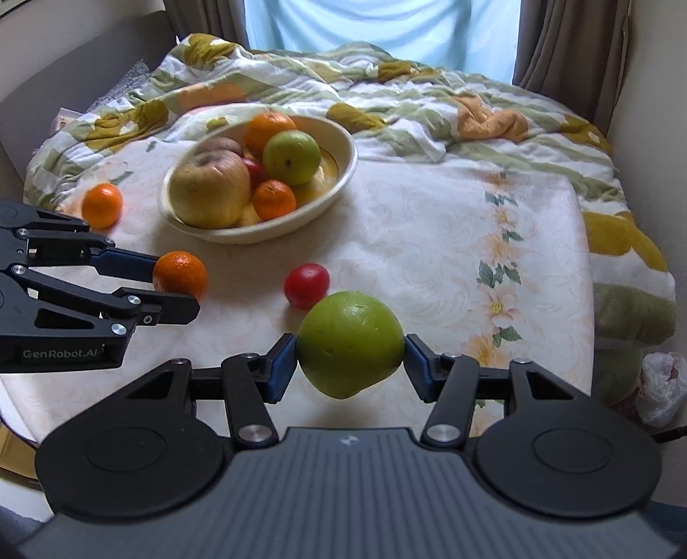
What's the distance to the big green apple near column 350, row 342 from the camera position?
0.119 metres
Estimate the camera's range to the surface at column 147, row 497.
0.033 metres
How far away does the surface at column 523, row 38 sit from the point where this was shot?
0.877 metres
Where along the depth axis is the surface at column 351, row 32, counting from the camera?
1.210 metres
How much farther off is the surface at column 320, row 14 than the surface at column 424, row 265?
0.932 metres
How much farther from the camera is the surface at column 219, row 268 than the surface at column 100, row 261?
0.097 metres
